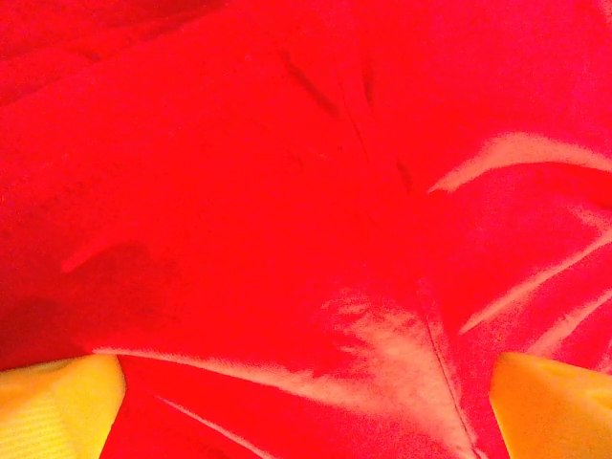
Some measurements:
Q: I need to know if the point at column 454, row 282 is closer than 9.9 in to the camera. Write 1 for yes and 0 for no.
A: 1
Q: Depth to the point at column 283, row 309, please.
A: I'd say 11.4 cm.
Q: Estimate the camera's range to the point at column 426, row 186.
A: It's roughly 13.2 cm from the lens.
